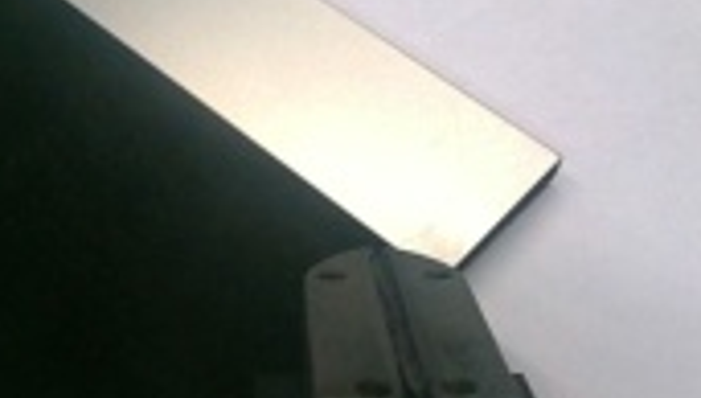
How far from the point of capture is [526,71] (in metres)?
0.147

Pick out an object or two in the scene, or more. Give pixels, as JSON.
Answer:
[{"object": "silver band", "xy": [211, 59]}]

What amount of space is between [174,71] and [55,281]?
50 millimetres

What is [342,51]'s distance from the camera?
14.6 cm

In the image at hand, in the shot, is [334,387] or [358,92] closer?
[334,387]

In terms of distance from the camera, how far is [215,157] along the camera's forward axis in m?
0.115

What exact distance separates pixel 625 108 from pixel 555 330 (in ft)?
0.139

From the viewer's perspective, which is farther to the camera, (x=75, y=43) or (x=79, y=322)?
(x=75, y=43)

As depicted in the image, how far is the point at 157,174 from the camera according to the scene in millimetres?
111

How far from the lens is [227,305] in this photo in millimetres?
97

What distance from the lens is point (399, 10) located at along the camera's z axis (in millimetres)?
152

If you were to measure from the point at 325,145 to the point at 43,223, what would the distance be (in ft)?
0.153

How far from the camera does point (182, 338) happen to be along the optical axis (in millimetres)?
94

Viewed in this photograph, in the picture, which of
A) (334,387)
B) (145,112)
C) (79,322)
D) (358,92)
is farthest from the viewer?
(358,92)

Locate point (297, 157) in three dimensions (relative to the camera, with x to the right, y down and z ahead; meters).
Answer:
(-0.008, -0.006, 0.131)

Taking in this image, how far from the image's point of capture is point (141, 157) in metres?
0.113

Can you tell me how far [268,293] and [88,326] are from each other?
20 mm

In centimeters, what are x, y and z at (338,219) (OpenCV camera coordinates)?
(-0.2, 0.3, 11.4)
